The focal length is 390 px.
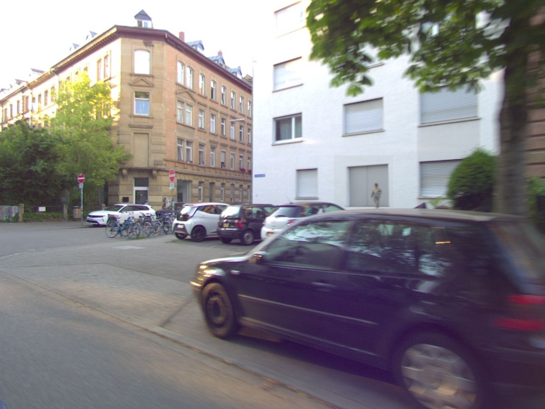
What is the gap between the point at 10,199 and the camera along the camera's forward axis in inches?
1192

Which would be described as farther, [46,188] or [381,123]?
[46,188]

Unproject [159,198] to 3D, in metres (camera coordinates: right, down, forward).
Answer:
(-9.41, -0.52, 32.39)

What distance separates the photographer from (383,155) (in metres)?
15.9

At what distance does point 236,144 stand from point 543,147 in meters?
35.4

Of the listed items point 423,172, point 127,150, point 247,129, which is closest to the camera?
point 423,172

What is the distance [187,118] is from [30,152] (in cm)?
1367

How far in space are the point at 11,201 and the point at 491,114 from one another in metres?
29.8

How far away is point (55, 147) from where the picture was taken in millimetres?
26670

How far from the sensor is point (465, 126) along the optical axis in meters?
13.7

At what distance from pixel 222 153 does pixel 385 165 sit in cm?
2824

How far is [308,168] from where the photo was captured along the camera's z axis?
18.6 metres

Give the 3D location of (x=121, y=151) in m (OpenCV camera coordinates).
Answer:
(-11.40, -3.92, 29.47)

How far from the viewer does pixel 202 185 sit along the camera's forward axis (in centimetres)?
3843

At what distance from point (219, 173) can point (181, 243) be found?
2747 cm

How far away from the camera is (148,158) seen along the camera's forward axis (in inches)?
1268

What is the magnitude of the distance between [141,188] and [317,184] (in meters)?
19.2

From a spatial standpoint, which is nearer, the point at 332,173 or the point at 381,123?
the point at 381,123

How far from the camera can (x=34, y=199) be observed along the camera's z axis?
2790cm

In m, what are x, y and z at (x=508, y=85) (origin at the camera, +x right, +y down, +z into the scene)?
(2.70, -1.32, 4.30)

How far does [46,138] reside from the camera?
27.0m

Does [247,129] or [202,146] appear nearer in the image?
[202,146]

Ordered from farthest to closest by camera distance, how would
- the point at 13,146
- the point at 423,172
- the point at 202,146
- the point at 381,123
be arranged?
the point at 202,146 > the point at 13,146 > the point at 381,123 > the point at 423,172
